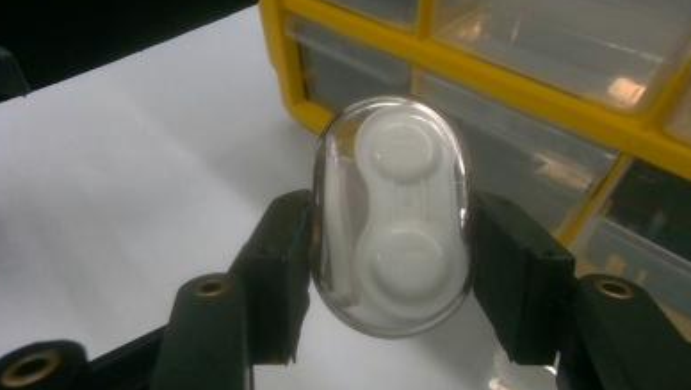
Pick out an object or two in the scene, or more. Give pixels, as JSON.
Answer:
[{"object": "clear oval case", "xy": [389, 219]}]

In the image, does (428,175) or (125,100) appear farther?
(125,100)

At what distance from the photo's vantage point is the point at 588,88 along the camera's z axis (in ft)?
0.571

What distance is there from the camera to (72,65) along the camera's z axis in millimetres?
450

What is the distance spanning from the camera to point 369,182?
8.1 centimetres

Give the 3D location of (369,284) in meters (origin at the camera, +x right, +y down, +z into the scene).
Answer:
(0.005, 0.018, 0.077)

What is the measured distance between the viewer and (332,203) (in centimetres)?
8.1

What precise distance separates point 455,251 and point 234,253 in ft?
0.725

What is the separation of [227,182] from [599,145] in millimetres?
260

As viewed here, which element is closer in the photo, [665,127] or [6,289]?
[665,127]

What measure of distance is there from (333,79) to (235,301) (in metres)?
0.267

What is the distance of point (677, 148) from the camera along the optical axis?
15.6 cm

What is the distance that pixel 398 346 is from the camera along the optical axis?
227mm

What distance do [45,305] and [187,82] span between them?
257mm

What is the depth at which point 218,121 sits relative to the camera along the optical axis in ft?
1.225

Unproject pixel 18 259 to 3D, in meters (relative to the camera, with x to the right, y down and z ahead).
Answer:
(-0.231, 0.045, 0.279)

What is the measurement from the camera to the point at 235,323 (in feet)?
0.191

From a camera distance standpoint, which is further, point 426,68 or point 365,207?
point 426,68
